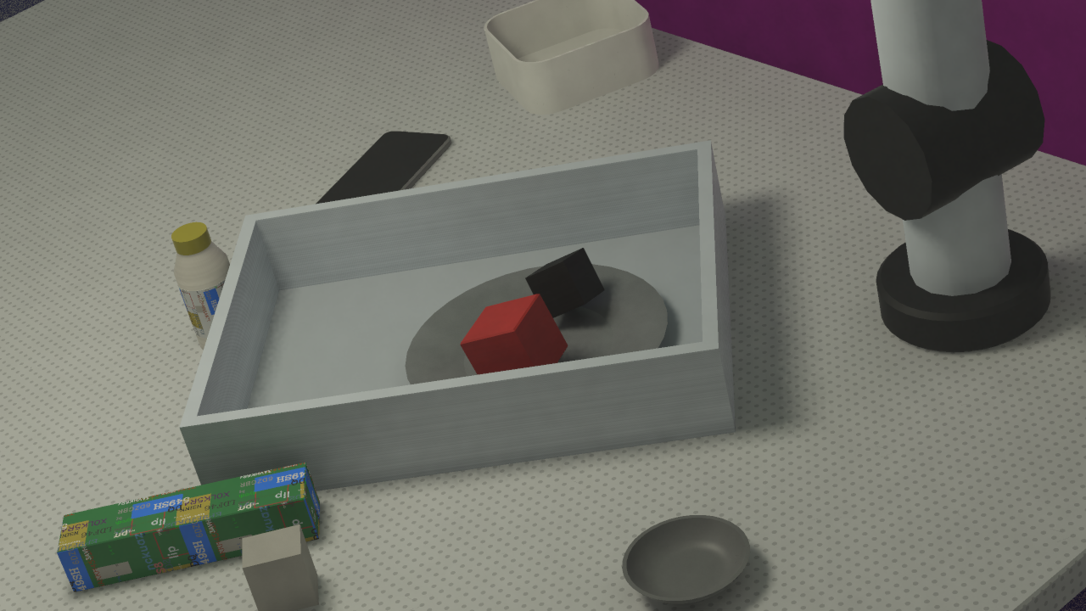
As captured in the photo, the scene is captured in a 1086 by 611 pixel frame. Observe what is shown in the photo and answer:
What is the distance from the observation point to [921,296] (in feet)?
5.217

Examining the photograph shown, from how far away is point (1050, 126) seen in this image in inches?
80.43

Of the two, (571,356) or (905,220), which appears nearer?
(905,220)

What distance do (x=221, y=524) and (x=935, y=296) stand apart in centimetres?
54.7

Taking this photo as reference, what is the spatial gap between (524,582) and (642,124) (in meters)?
0.626

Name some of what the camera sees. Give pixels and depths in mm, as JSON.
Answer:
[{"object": "block", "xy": [280, 570], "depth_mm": 1477}, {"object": "cube", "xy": [566, 283], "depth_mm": 1682}]

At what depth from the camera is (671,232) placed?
70.87 inches

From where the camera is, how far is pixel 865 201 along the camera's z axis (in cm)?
178.3

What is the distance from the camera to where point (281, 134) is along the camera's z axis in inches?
83.15

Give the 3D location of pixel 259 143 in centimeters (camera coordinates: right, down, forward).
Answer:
(-27.7, -15.8, 210.5)

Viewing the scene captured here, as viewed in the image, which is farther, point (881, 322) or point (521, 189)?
point (521, 189)

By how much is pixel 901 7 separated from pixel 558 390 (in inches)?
14.22

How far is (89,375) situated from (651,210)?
0.492 m

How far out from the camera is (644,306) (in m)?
1.694

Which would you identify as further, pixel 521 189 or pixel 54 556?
pixel 521 189

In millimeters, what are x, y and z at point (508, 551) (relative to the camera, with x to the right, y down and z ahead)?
(-24, 171, 1501)

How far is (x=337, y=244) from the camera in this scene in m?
1.829

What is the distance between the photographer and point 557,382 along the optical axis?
154.2 centimetres
